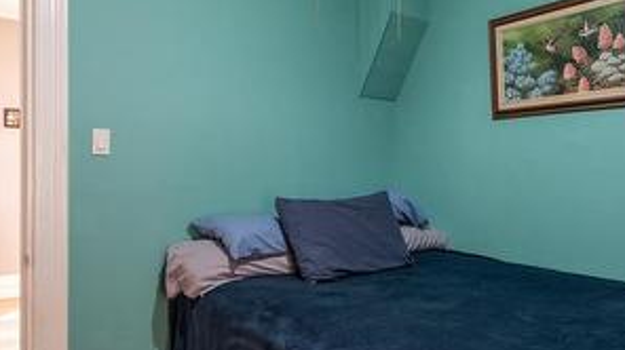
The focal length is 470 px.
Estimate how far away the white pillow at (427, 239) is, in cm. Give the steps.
Edge pixels: (403, 239), (445, 234)
Actual size ≈ 23.3 cm
Apparent size = √((445 - 403)² + (239 - 234)²) = 42 px
Distance from the camera = focal length · actual size / apparent size = 470 · 23.3 / 42 = 260.7 cm
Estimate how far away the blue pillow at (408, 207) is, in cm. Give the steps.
Edge pixels: (392, 190), (420, 228)
Actual size ≈ 26.9 cm
Apparent size = √((420 - 392)² + (228 - 190)²) = 47 px
Distance from the camera = focal length · actual size / apparent size = 470 · 26.9 / 47 = 269.0 cm
